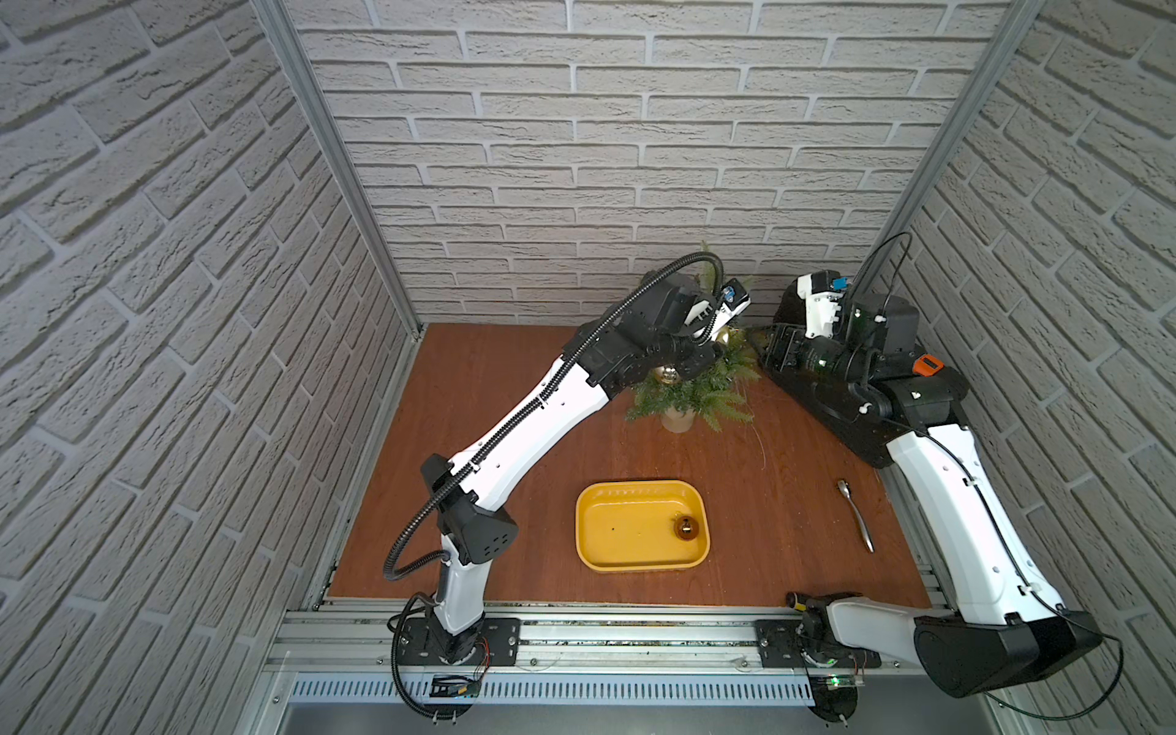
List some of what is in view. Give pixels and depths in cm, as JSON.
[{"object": "white tree pot", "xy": [674, 422], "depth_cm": 100.3}, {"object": "yellow black screwdriver handle", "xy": [799, 601], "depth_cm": 78.0}, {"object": "metal spoon", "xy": [844, 486], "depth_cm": 92.1}]
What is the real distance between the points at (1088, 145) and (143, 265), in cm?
123.1
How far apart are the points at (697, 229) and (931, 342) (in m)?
0.546
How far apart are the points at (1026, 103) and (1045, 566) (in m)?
0.730
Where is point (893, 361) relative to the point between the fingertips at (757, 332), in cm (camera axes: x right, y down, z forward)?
8.8, 5.2, -19.8
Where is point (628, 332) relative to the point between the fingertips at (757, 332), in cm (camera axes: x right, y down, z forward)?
-21.4, 1.7, -17.6
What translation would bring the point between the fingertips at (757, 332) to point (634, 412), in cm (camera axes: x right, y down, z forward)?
-18.1, 14.8, 22.9
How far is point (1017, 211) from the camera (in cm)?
72.4
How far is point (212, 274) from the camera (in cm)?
61.3
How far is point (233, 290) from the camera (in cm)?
65.0
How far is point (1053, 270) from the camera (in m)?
0.661
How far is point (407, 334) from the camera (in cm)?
124.9
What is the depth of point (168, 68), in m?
0.547
